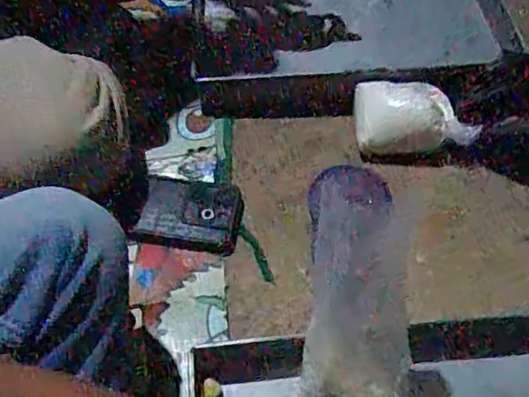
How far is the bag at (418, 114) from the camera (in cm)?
66.2
